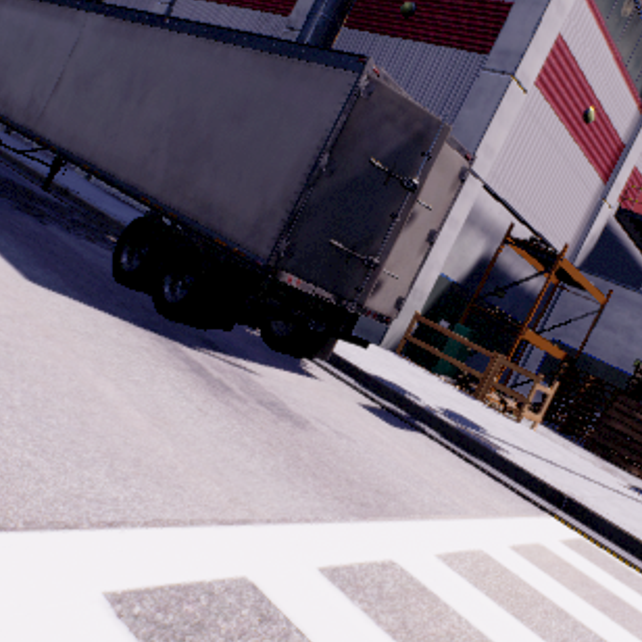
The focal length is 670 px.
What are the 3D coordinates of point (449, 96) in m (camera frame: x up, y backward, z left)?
(5.89, -17.08, -3.43)

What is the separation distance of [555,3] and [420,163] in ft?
34.4

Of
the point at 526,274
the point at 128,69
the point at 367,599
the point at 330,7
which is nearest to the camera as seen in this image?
the point at 367,599

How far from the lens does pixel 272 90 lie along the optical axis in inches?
351

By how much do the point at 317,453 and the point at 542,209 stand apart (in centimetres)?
1567

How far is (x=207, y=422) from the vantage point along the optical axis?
5723 mm

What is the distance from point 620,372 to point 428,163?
15110mm

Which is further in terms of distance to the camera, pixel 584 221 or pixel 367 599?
pixel 584 221

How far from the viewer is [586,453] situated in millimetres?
16537

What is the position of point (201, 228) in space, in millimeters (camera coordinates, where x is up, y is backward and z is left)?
(1238, -9096, 1515)

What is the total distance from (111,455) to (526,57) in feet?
49.4

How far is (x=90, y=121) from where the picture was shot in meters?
11.9

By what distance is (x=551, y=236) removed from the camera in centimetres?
2059

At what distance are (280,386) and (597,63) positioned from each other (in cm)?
1565

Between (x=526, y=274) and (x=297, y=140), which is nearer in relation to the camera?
(x=297, y=140)

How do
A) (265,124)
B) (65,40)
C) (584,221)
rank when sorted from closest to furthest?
(265,124)
(65,40)
(584,221)

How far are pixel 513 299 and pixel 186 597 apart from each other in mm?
18741

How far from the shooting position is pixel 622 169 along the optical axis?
21711 mm

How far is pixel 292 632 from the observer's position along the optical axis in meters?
3.22

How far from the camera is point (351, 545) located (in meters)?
4.53

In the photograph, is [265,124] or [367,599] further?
[265,124]

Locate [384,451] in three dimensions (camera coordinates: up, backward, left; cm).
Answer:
(-146, -750, -76)

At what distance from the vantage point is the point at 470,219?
1725cm
